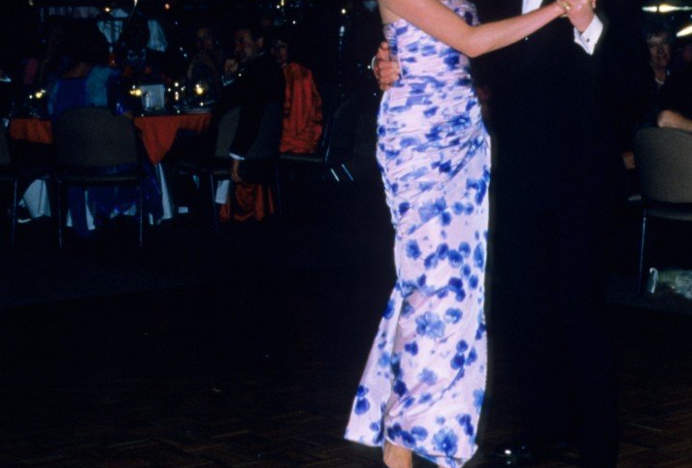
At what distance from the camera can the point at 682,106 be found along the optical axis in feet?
21.2

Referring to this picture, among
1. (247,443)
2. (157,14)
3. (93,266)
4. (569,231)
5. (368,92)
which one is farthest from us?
(368,92)

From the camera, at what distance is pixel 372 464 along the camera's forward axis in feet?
13.1

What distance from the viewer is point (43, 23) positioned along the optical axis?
9879 millimetres

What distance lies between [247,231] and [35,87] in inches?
61.0

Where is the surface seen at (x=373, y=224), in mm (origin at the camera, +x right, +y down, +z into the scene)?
(158, -56, 8820)

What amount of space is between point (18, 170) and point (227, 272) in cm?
154

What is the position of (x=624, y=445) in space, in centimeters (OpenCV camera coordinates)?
(75, 57, 410)

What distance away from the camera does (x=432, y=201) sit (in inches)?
142

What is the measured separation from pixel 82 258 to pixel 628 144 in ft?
9.37

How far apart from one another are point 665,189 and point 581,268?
274 centimetres

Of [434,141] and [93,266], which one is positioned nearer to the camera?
[434,141]

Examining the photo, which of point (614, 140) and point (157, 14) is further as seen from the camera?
point (157, 14)

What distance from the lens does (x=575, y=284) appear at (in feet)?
11.7

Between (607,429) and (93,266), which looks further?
(93,266)

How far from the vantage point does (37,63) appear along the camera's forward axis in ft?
32.4

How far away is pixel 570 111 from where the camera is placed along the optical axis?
359 cm

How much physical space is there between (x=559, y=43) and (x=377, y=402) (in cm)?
100

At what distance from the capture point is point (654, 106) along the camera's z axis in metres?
6.71

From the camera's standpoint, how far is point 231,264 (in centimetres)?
761

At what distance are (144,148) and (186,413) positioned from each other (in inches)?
153

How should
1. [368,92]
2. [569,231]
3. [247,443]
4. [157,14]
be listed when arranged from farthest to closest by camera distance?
1. [368,92]
2. [157,14]
3. [247,443]
4. [569,231]

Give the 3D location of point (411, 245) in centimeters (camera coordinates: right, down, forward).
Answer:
(16, 3, 363)
